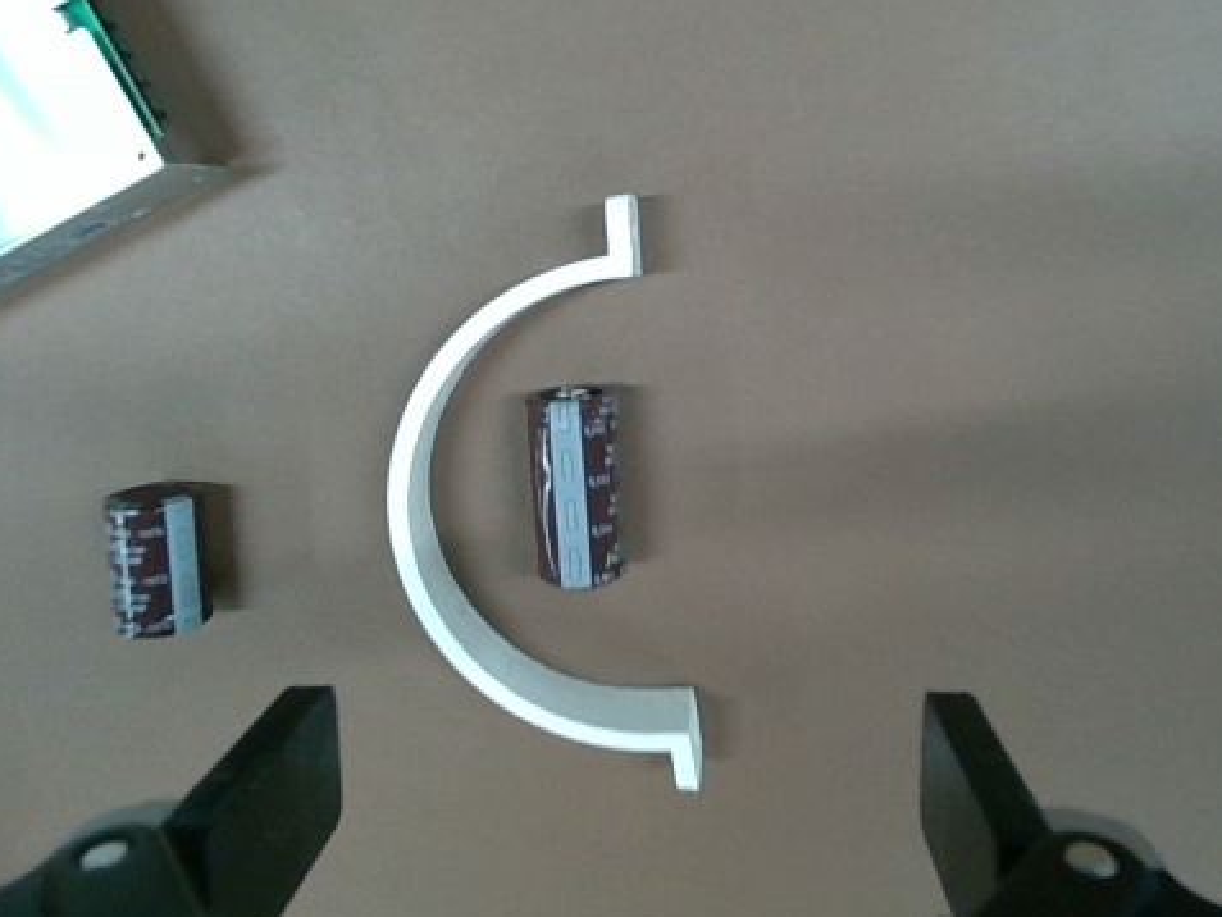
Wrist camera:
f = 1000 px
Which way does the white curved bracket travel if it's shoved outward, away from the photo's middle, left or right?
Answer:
Left
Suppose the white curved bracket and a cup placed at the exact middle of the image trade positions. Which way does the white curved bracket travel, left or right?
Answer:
Right
